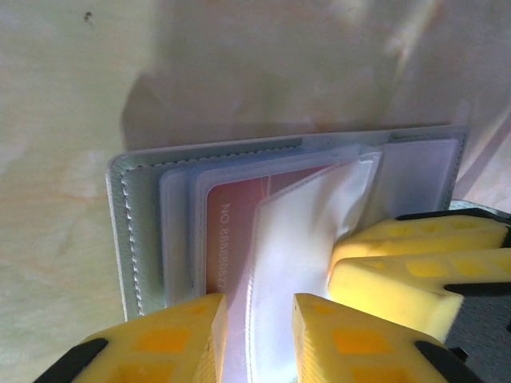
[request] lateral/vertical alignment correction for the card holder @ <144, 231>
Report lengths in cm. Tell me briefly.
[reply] Approximately 3.0cm left and 2.3cm up.
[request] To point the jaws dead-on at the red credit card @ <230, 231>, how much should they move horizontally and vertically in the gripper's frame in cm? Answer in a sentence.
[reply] I'd say 0.8cm left and 2.0cm up.
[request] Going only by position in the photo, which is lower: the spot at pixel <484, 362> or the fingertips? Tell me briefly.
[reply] The spot at pixel <484, 362> is lower in the photo.
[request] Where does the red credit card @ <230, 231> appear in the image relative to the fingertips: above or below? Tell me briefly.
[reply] The red credit card @ <230, 231> appears above the fingertips in the image.
